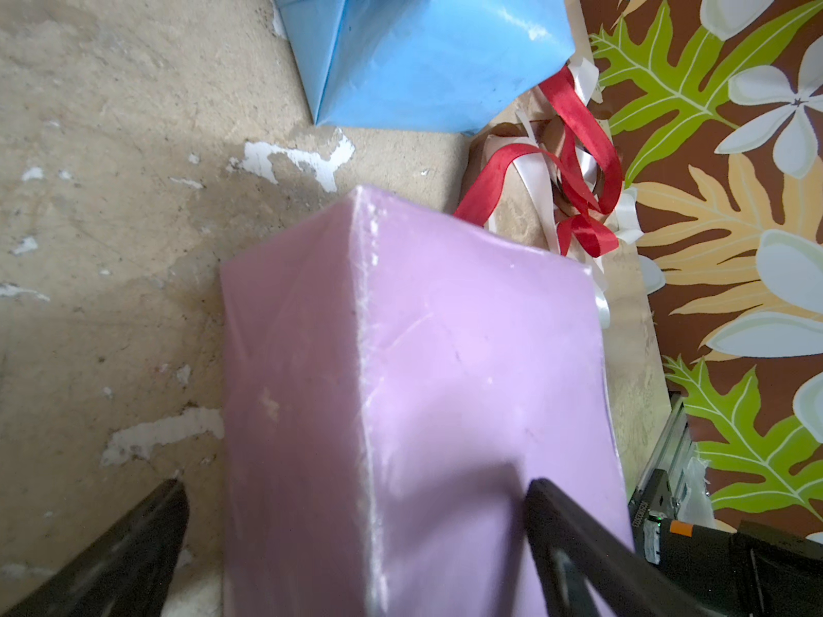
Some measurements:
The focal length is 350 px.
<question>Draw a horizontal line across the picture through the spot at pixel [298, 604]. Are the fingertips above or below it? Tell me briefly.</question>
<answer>In the picture, the fingertips are above the spot at pixel [298, 604].</answer>
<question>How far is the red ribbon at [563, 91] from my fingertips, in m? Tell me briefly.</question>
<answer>That's about 0.321m.</answer>
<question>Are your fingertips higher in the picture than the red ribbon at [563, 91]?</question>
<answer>No.</answer>
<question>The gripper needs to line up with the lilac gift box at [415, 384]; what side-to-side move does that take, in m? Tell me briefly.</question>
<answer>0.012m right.</answer>
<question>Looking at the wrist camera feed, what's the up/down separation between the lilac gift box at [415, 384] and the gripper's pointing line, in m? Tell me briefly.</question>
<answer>About 0.041m up.</answer>
